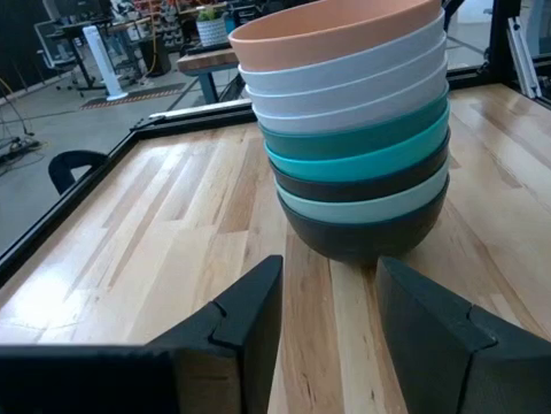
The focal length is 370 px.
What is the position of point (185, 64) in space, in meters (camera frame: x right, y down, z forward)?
(-0.410, -0.649, 1.734)

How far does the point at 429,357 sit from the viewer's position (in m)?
0.071

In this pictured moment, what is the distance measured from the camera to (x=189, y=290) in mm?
363

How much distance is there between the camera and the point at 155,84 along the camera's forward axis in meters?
5.624

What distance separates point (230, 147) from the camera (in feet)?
2.174

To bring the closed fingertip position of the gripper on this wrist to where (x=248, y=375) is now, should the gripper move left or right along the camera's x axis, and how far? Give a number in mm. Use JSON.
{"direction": "left", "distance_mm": 22}

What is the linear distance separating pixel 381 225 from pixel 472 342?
0.713ft

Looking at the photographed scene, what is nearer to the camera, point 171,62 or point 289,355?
point 289,355

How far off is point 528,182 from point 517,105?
0.261 metres

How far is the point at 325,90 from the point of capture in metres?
0.219

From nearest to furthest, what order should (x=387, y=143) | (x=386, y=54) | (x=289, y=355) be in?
(x=386, y=54), (x=387, y=143), (x=289, y=355)

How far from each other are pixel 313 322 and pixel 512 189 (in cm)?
27.5

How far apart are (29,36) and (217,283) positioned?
21.011 feet

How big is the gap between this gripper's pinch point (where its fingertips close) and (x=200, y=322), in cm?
5.2

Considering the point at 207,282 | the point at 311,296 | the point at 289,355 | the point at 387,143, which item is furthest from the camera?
the point at 207,282

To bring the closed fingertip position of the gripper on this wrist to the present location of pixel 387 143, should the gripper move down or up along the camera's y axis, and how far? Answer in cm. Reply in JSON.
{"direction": "up", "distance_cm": 6.1}

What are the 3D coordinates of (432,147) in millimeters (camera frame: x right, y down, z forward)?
(110, -41, 253)

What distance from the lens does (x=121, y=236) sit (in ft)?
1.568

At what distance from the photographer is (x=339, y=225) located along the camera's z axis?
0.273m

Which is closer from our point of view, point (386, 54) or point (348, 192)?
point (386, 54)

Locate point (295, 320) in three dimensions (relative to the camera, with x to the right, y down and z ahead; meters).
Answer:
(0.017, 0.093, 0.304)

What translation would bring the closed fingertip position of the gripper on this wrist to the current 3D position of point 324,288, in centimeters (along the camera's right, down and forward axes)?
(2.6, 5.2, 22.0)

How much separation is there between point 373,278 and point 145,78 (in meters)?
6.240

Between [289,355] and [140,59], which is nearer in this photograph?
[289,355]

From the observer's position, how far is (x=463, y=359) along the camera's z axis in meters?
0.060

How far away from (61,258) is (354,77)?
16.20 inches

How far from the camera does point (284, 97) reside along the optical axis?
0.232 meters
